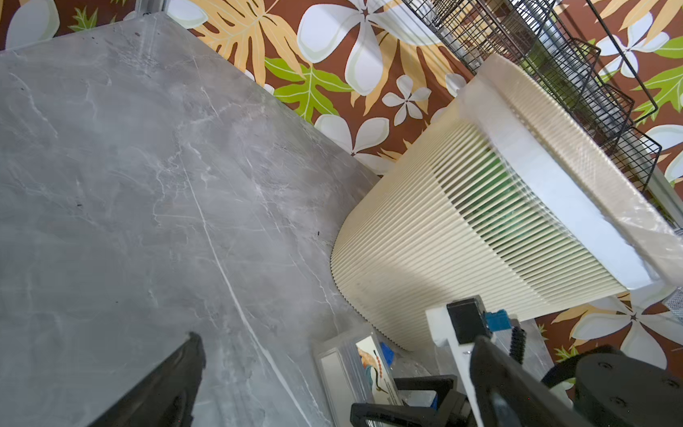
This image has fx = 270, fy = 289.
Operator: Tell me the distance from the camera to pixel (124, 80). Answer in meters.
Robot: 0.343
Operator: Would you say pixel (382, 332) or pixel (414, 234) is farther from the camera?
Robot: pixel (382, 332)
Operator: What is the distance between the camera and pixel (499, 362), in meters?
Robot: 0.082
